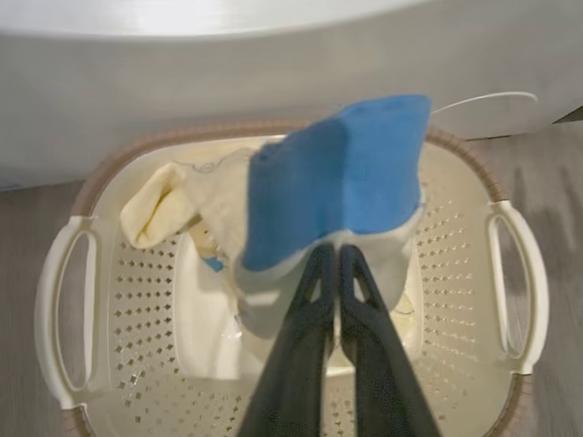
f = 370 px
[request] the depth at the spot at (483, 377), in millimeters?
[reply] 239 mm
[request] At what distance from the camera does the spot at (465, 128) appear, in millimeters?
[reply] 308 mm
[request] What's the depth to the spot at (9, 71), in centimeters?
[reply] 19 cm
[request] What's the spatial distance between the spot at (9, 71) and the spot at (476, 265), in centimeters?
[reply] 30 cm
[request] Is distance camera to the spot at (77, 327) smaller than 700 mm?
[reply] yes
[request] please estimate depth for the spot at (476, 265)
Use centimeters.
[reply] 26 cm
